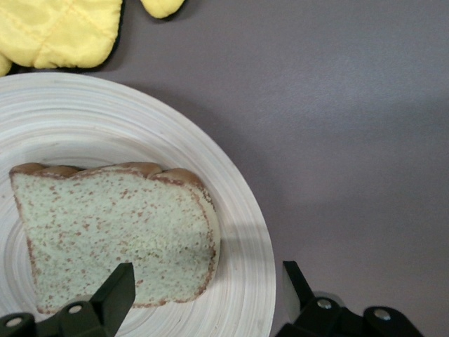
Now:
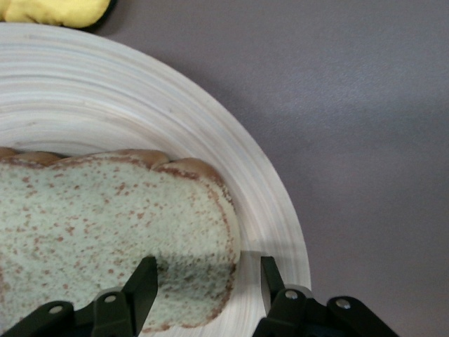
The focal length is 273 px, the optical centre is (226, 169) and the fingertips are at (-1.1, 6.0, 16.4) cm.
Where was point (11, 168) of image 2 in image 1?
[41, 180]
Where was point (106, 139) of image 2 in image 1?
[112, 154]
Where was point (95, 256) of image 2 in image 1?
[106, 247]
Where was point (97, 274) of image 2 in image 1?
[107, 261]
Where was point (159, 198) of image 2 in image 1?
[154, 200]
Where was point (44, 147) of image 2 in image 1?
[65, 161]
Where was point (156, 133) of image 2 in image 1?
[151, 149]
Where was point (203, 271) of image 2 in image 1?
[190, 257]
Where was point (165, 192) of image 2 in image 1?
[159, 196]
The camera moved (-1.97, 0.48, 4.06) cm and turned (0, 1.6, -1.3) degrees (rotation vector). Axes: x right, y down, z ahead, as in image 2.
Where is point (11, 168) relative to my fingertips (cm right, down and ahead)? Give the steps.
In image 1: (41, 180)
Lens distortion: small
Corrected for the turn = (41, 180) rotated by (0, -1.6, 1.3) degrees = (29, 176)
Disparity in x = 29 - 11 = 18 px
Pixels from centre = 29 - 226 = -197 px
Depth = (focal length × move right - pixels from centre × move ahead) / disparity = (273 × (-1.97) - (-197) × 4.06) / 18 = (-537.81 - (-799.82)) / 18 = 262.01 / 18 = 14.6 cm
Right of the camera ≈ -11.7 cm
Down from the camera ≈ 0.0 cm
From the fingertips = (right, down, depth) - fingertips = (-11.7, 0.0, 14.6) - (-1.1, 6.0, 16.4) = (-10.6, -6.0, -1.8) cm
Between the fingers? no
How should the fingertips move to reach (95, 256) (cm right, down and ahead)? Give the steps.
In image 1: (106, 247)
Lens distortion: small
Corrected for the turn = (106, 247) rotated by (0, -1.6, 1.3) degrees = (95, 245)
Disparity in y = 245 - 256 = -11 px
Pixels from centre = 245 - 169 = 76 px
Depth = (focal length × move down - pixels from centre × move ahead) / disparity = (273 × 0.48 - 76 × 4.06) / (-11) = (131.04 - 308.56) / (-11) = -177.52 / (-11) = 16.1 cm
Right of the camera = (x - centre x) × depth / focal length = (95 - 226) × 16.1 / 273 = -7.7 cm
Down from the camera = (y - centre y) × depth / focal length = (256 - 169) × 16.1 / 273 = 5.1 cm
From the fingertips = (right, down, depth) - fingertips = (-7.7, 5.1, 16.1) - (-1.1, 6.0, 16.4) = (-6.6, -0.9, -0.3) cm
Between the fingers? no
